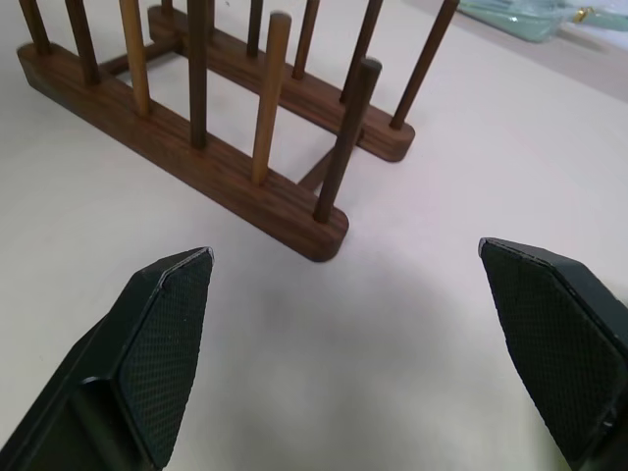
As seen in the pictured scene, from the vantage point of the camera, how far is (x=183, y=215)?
0.607ft

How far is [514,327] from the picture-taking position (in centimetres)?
8.6

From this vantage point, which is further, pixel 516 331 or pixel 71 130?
pixel 71 130

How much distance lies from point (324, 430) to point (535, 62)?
1.377 ft

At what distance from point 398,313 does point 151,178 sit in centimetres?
13.8

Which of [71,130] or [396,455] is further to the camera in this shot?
[71,130]

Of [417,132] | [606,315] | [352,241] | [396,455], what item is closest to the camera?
[606,315]

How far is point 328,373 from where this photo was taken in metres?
0.147

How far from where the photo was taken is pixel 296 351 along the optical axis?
0.150m

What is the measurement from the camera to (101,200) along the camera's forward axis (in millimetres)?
181

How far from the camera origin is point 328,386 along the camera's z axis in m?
0.144

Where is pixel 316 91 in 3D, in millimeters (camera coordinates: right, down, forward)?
(5, -96, 259)

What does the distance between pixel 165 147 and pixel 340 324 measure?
123 millimetres

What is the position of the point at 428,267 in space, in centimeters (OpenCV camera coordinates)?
(5.8, 1.6, 18.8)

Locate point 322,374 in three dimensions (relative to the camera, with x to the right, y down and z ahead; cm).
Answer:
(0.5, 5.3, 14.6)

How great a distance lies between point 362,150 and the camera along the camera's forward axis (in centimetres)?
24.5

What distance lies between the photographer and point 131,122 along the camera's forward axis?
20.1cm

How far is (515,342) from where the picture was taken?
0.281ft

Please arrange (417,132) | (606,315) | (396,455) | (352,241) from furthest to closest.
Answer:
(417,132)
(352,241)
(396,455)
(606,315)

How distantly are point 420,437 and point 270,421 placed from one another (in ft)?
0.179

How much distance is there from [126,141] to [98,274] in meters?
0.084

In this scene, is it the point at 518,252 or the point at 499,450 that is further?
the point at 499,450

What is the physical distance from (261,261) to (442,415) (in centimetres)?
9.6
